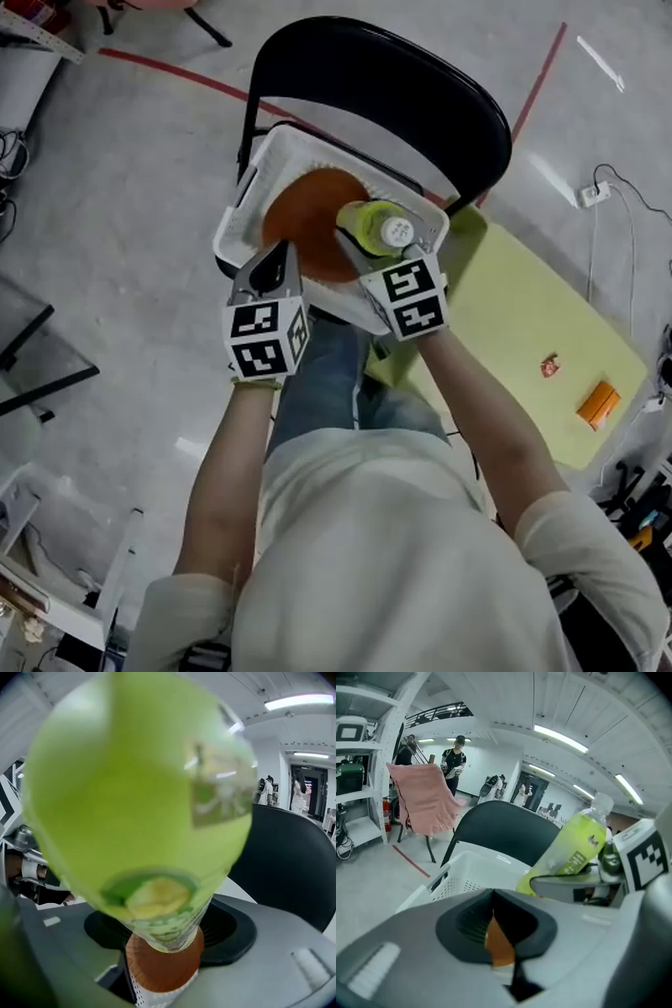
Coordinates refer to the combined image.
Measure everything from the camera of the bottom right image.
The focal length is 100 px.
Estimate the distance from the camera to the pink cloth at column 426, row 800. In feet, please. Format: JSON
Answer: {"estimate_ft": 1.8}
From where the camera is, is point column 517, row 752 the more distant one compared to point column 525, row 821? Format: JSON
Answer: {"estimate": true}
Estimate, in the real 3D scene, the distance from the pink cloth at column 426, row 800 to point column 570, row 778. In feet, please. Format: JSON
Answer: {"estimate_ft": 17.5}
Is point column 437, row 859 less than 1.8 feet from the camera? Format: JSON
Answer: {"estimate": false}
